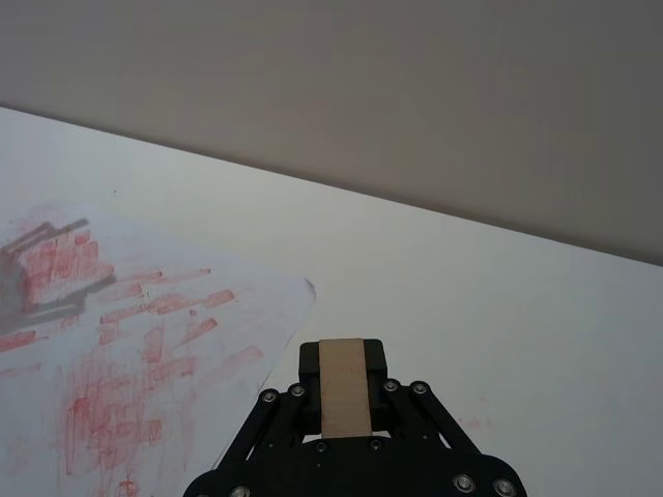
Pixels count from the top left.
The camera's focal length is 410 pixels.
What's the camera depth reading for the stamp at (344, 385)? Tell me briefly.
0.143m from the camera.
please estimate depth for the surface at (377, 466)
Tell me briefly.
Approximately 0.102m.
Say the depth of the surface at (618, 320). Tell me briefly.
It's roughly 0.294m from the lens.
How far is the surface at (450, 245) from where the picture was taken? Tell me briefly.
Approximately 0.341m.
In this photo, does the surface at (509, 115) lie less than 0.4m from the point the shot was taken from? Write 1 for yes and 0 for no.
1
